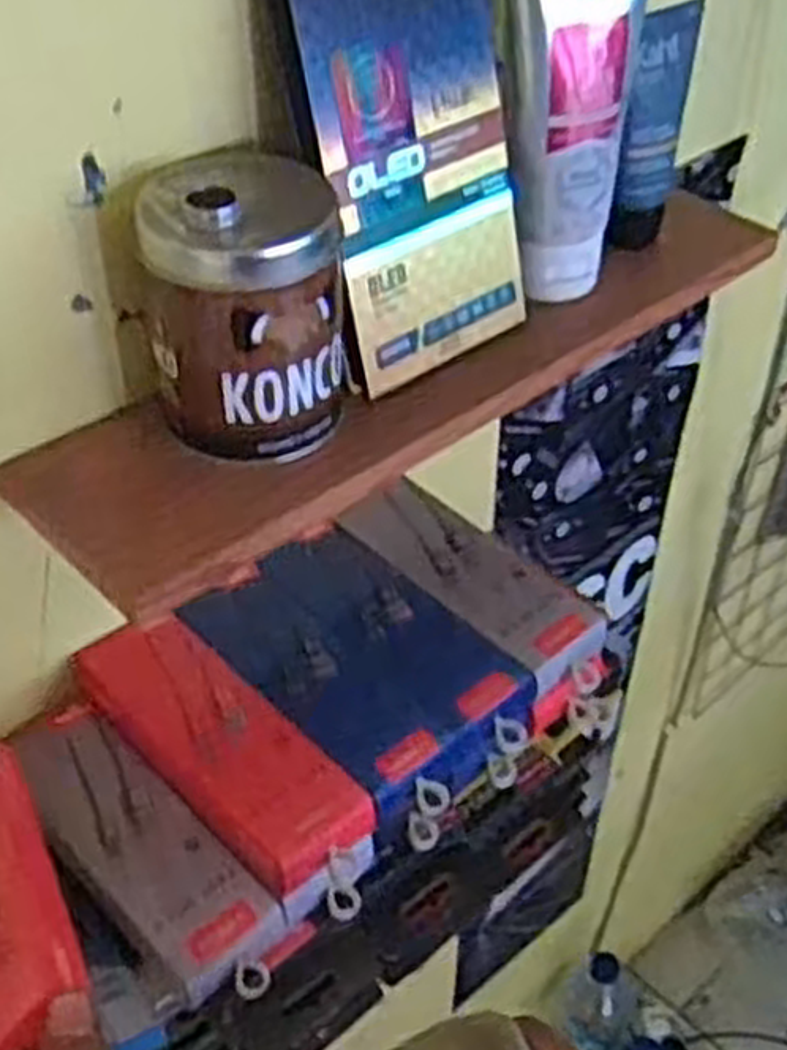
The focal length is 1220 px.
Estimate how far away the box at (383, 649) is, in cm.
59.8
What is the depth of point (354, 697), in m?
0.55
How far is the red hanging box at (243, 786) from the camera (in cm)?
54.6
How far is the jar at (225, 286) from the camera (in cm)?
46.8
